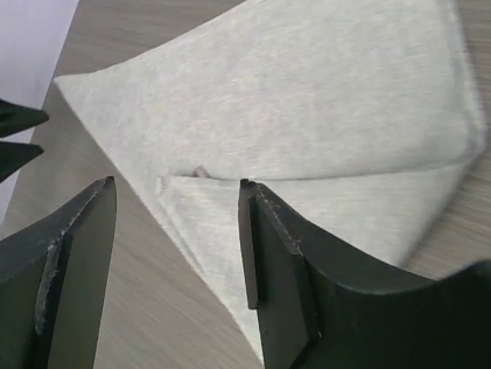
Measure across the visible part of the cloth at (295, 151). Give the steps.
Actual size ≈ 30.4 cm
Edge pixels: (156, 218), (470, 69)
Apparent size = √((470 - 156)² + (218 - 69)²) = 348 px
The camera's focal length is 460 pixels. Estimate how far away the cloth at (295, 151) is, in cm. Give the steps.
Depth = focal length × actual size / apparent size = 460 × 30.4 / 348 = 40.2 cm
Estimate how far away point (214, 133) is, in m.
0.44
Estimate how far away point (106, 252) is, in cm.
13.5
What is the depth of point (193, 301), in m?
0.42
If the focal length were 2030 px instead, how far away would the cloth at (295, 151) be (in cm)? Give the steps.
Depth = focal length × actual size / apparent size = 2030 × 30.4 / 348 = 177.3 cm
